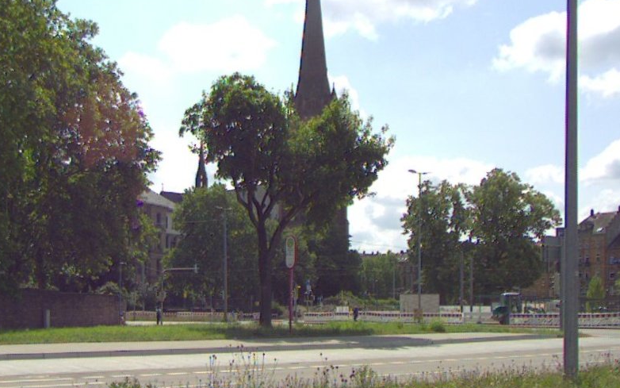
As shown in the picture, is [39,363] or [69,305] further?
[69,305]

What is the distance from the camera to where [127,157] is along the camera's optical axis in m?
46.0

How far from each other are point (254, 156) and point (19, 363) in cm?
1853

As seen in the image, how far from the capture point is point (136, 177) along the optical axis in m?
46.5

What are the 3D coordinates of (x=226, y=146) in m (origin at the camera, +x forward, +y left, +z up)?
(34.16, 3.65, 2.01)

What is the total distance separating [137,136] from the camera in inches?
1852

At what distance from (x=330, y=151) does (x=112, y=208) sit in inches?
608

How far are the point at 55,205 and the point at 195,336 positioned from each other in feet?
60.7

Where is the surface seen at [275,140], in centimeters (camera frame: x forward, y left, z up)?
(3484, 161, 226)

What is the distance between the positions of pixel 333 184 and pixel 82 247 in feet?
51.0

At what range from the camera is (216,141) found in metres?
34.6

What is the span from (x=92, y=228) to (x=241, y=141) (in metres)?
12.3

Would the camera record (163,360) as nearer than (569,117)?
No

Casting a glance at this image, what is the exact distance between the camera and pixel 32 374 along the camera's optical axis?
14.4 metres

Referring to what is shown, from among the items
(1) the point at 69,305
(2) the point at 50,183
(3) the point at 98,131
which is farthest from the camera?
(1) the point at 69,305

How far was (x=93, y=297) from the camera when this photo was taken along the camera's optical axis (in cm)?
5301

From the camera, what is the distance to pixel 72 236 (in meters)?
41.9

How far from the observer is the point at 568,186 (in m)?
13.4

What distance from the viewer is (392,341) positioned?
27362mm

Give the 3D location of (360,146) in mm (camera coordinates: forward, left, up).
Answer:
(34810, -1959, 1889)

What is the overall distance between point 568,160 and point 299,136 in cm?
2233

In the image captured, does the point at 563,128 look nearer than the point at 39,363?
Yes

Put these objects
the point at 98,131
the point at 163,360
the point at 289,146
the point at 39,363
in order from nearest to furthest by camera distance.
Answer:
the point at 39,363
the point at 163,360
the point at 289,146
the point at 98,131
